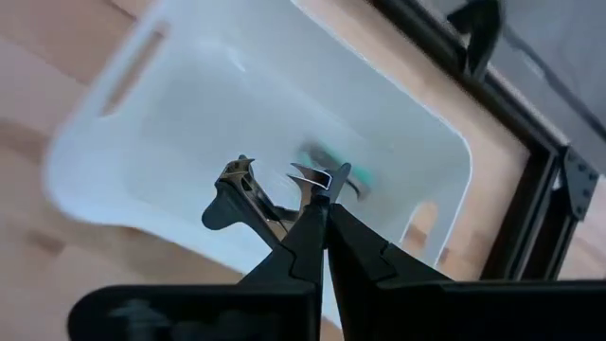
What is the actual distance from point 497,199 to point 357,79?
225 millimetres

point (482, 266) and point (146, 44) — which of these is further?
point (482, 266)

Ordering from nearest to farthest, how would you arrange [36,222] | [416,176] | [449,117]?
1. [36,222]
2. [416,176]
3. [449,117]

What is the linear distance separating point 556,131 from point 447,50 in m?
0.170

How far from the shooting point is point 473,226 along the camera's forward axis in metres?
0.311

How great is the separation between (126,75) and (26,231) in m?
0.112

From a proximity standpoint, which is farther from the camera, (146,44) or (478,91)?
(478,91)

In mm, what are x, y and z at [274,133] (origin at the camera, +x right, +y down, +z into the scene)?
(-22, -28, 236)

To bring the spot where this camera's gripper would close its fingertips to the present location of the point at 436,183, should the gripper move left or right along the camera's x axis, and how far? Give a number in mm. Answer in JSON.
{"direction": "right", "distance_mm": 85}

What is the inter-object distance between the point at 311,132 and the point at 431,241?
11.8 cm

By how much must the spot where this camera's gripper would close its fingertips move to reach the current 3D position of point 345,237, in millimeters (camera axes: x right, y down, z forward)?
(0, -1, -29)

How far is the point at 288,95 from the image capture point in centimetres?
23.7

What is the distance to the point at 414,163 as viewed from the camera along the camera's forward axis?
0.241 metres

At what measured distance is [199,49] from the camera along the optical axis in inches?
8.54

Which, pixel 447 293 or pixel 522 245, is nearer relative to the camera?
pixel 447 293

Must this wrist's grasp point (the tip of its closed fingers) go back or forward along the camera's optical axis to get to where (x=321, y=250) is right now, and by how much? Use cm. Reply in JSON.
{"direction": "back", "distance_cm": 3.7}

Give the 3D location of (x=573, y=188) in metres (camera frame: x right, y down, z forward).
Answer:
(0.293, 0.021, 0.330)

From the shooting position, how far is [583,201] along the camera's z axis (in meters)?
0.335

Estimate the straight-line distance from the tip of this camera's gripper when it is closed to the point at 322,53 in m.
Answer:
0.138

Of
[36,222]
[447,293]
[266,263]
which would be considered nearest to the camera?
[447,293]

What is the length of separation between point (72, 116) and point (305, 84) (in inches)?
6.10

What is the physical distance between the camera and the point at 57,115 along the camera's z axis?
0.188m

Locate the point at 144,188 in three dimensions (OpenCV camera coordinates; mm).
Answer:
(-105, 13, 204)

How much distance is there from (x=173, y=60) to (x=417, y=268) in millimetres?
209

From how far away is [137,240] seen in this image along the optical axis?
0.202m

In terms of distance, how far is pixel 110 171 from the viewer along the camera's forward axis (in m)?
0.197

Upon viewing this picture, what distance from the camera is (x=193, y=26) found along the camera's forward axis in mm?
217
